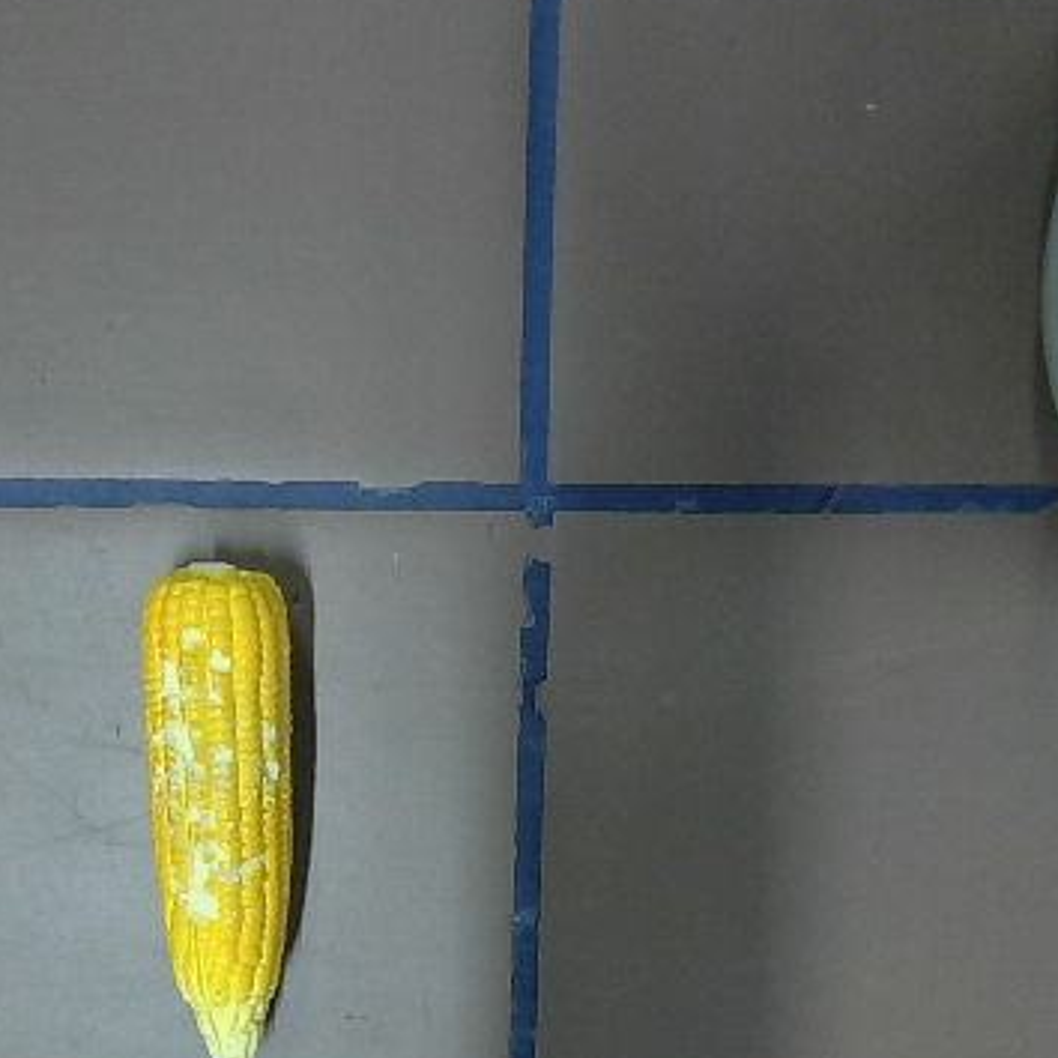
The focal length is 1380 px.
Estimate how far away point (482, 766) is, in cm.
51.0
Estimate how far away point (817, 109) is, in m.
0.47
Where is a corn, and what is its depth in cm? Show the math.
Position in the image: (216, 614)
Edges: (153, 820), (291, 817)
Size in pixels = √((291 - 153)² + (820 - 817)²) = 138 px
Actual size ≈ 4.8 cm
Distance from the camera = focal length · actual size / size in pixels = 1380 · 4.8 / 138 = 48.0 cm
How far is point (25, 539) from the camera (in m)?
0.50
